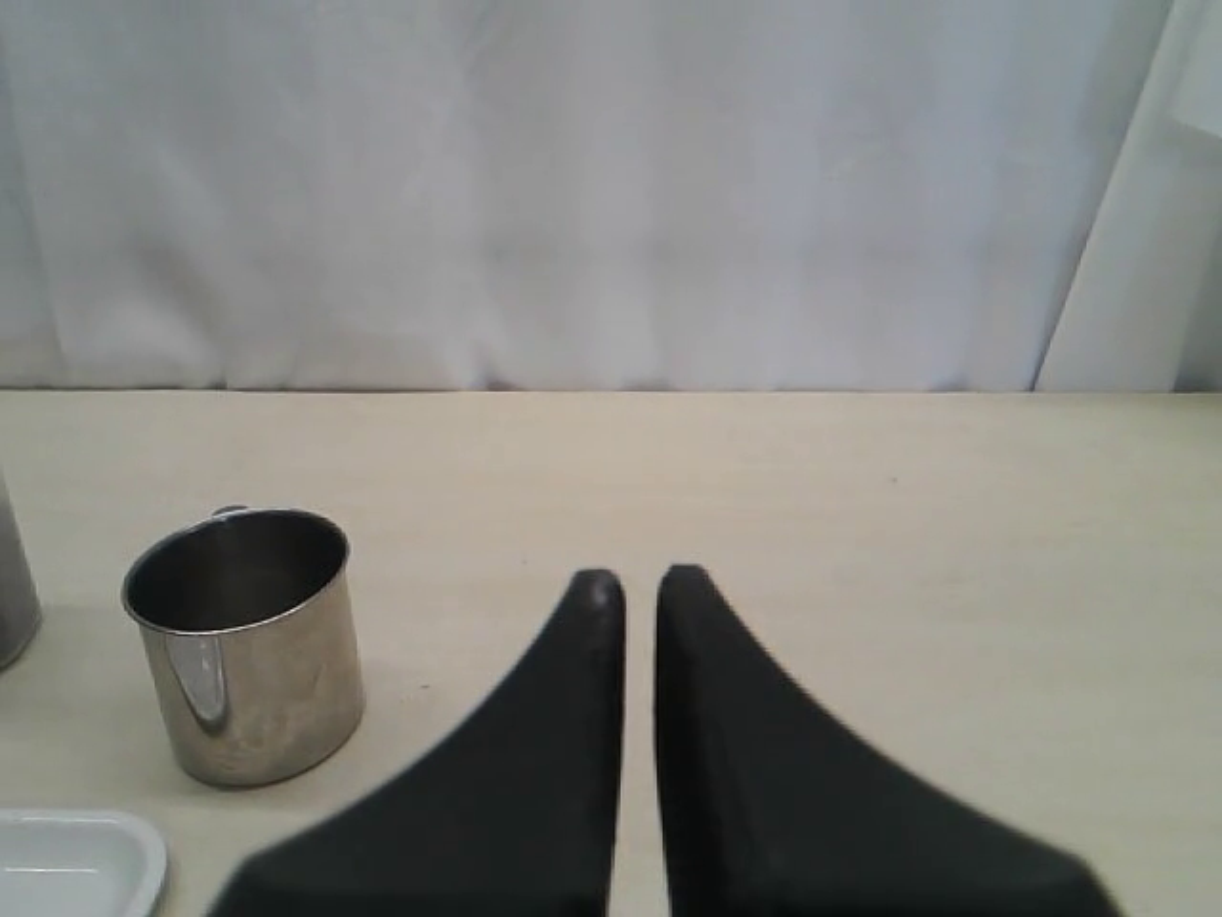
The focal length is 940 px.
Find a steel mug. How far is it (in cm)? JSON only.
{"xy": [235, 600], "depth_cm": 41.8}
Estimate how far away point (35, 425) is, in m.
0.669
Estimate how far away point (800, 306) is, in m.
0.697
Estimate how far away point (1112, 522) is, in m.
0.569
